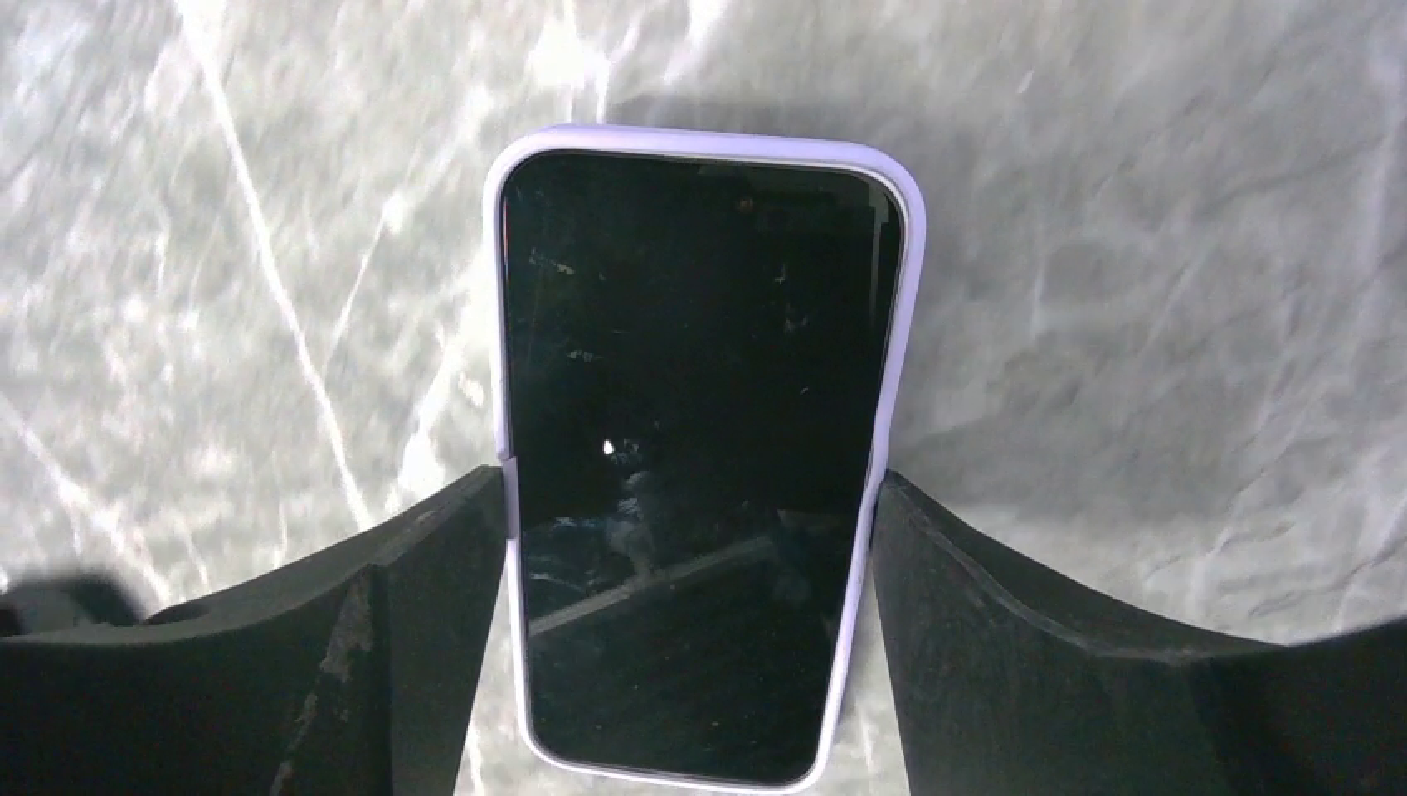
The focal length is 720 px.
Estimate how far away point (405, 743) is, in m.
0.097
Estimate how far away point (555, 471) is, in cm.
14.3
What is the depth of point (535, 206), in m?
0.123
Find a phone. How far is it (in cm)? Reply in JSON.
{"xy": [710, 252], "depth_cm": 12.3}
